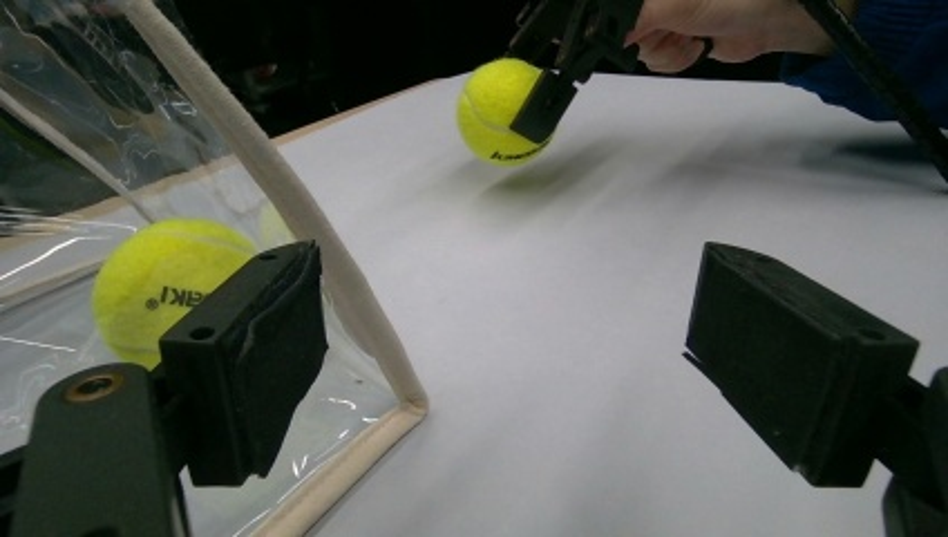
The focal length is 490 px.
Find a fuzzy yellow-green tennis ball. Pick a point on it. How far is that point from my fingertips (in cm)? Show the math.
Where the fingertips would meet: at (517, 277), depth ~ 11.2 cm
Fuzzy yellow-green tennis ball: at (182, 253), depth ~ 18.1 cm
Forward = object depth - fingertip depth = 18.1 - 11.2 = 6.9 cm
Right of the fingertips ~ -12.0 cm
Down from the fingertips ~ -0.8 cm
Distance = sqrt(forward**2 + right**2 + down**2) = sqrt(6.9**2 + (-12.0)**2 + (-0.8)**2) = 13.9 cm
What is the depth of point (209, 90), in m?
0.08
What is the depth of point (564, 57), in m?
0.27
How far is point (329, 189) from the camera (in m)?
0.37
